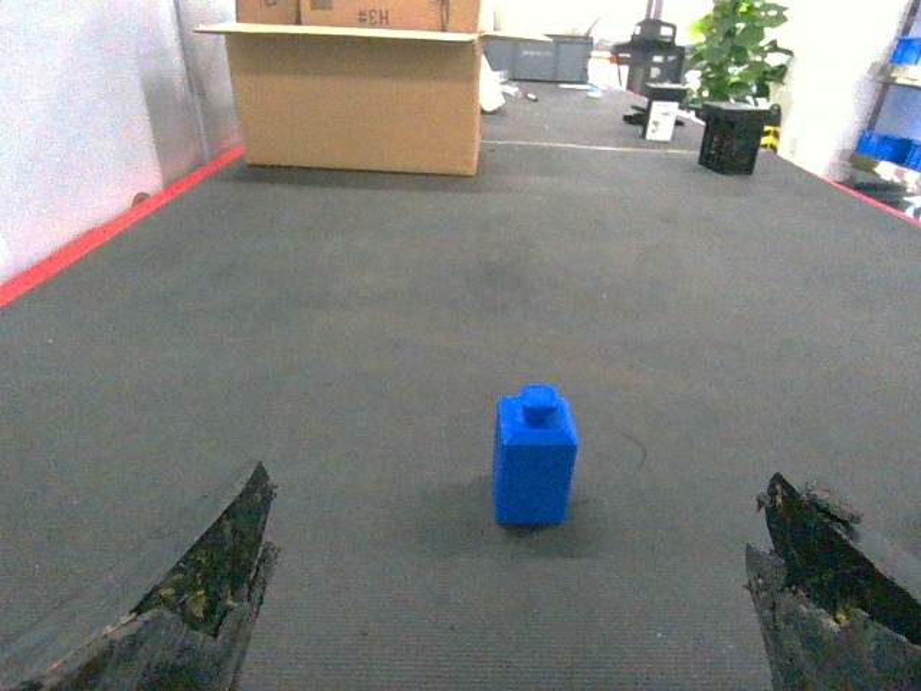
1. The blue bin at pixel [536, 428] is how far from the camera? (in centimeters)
Estimated at 35.0 centimeters.
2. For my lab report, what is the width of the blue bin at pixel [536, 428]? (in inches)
Roughly 1.9 inches.
